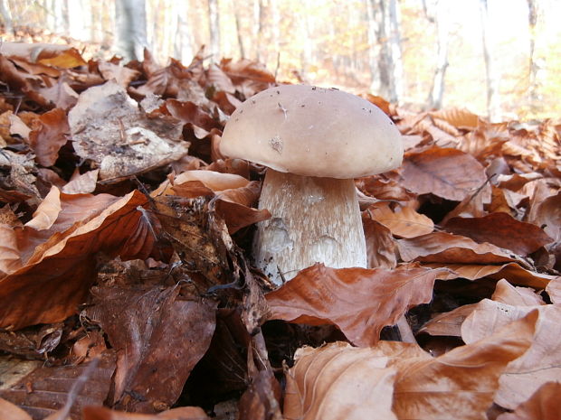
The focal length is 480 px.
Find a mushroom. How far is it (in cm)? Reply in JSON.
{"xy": [310, 172], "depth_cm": 20.7}
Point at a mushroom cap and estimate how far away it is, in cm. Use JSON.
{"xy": [312, 134], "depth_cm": 20.6}
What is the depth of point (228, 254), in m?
0.189
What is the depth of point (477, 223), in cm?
30.1
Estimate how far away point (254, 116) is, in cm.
21.7
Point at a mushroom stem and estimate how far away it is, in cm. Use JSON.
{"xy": [308, 225], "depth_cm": 24.5}
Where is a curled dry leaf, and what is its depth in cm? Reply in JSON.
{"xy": [353, 298], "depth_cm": 20.4}
